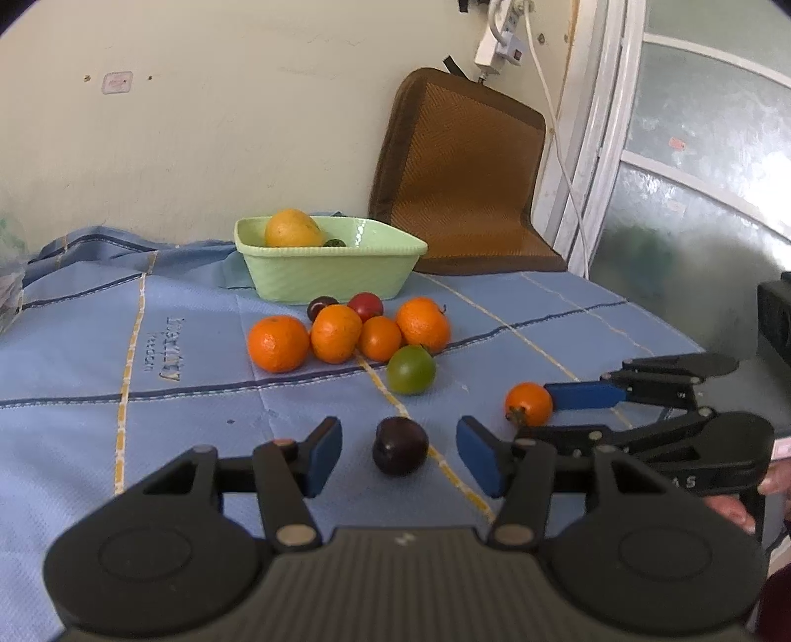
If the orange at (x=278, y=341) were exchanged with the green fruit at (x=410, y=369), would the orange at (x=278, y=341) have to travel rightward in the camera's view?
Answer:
Yes
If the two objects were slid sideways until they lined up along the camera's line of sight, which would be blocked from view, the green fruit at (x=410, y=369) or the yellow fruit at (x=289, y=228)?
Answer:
The yellow fruit
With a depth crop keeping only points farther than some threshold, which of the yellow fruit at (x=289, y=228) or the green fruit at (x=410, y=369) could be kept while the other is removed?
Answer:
The yellow fruit
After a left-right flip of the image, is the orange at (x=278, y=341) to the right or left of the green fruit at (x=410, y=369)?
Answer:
Right
